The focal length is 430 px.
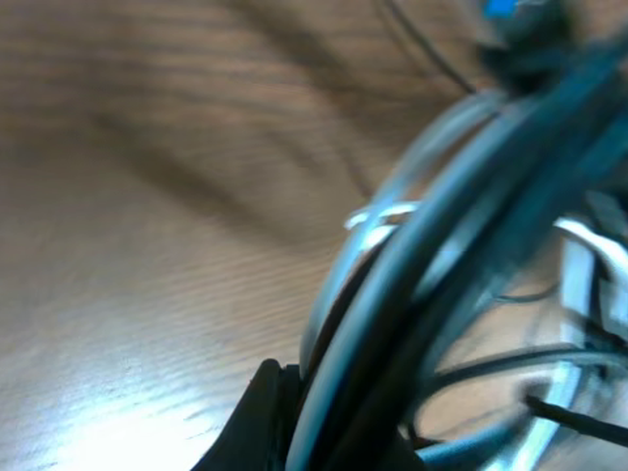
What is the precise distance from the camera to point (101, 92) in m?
0.218

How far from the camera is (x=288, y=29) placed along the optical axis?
0.270m

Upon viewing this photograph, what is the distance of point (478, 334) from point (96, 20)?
320 millimetres

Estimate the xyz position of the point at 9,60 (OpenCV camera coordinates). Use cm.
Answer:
(-14.6, -8.4, 20.1)

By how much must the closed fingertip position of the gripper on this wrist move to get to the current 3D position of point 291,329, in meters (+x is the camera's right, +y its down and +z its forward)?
(-0.012, 0.022, 0.160)

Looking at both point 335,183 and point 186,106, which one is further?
point 335,183

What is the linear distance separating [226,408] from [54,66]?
20.0cm

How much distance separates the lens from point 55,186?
206 millimetres

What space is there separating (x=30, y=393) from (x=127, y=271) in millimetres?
69

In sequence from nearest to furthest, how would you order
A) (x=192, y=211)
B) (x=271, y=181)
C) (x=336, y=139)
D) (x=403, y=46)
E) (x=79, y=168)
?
(x=79, y=168), (x=192, y=211), (x=271, y=181), (x=336, y=139), (x=403, y=46)

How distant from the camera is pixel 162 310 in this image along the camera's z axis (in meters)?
0.224

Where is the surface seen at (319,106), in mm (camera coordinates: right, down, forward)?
(4, -83, 276)

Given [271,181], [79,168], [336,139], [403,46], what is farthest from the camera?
[403,46]

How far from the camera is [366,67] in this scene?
29.5 cm

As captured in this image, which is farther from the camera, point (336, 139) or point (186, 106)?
point (336, 139)

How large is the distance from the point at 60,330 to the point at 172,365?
5.6 centimetres

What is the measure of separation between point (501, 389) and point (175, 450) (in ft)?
0.793

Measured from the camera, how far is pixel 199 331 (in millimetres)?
231

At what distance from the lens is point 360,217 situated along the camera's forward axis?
28.3cm

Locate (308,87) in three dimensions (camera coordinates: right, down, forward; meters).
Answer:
(-0.004, -0.095, 0.273)

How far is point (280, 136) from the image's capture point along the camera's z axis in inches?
10.30

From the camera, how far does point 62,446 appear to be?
199 mm

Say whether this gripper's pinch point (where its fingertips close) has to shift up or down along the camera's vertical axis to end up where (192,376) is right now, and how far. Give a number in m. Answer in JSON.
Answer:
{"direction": "down", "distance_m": 0.042}

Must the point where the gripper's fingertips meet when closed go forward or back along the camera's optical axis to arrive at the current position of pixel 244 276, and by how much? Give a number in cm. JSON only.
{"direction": "forward", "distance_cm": 15.0}

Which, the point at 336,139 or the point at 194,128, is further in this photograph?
the point at 336,139

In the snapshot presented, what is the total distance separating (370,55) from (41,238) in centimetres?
23.3

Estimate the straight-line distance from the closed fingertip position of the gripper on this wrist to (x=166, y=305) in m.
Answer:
0.151
